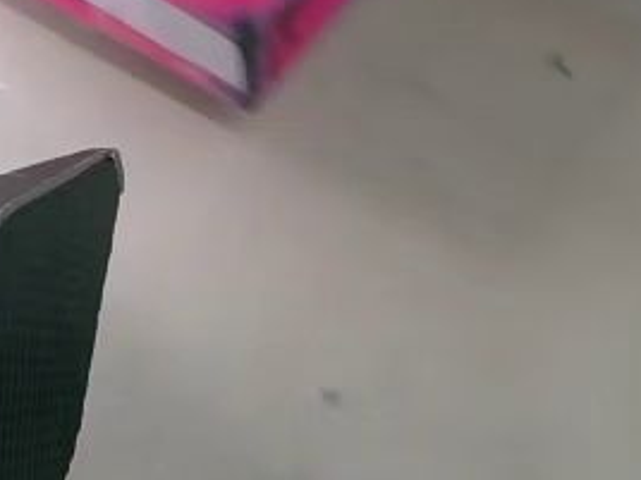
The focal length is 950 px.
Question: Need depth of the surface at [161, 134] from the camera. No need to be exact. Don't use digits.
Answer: One hundred seventy-five millimetres.

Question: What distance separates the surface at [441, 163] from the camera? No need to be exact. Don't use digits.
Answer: One hundred seventy-four millimetres.

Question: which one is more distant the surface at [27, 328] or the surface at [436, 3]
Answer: The surface at [436, 3].

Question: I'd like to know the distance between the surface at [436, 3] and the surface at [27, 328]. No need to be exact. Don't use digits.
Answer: One hundred thirty-five millimetres.

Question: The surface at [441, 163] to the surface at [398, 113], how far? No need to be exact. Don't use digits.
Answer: Thirteen millimetres.

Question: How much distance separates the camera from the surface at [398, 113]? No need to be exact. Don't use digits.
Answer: One hundred seventy-nine millimetres.

